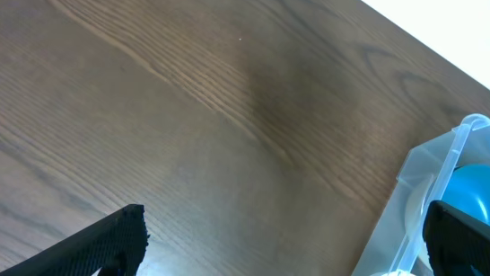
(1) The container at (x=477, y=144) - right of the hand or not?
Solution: Yes
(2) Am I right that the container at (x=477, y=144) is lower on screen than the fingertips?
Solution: No
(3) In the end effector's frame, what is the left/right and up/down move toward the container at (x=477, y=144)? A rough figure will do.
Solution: 11 inches to the right; 6 inches down
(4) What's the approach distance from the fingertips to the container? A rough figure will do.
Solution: 11 inches
